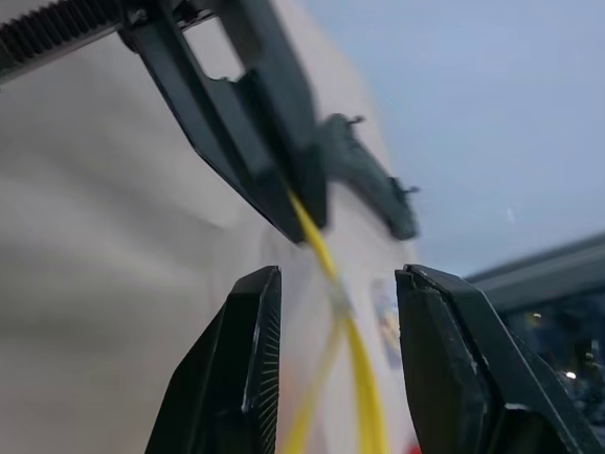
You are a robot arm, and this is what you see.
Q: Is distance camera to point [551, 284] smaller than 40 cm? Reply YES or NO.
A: NO
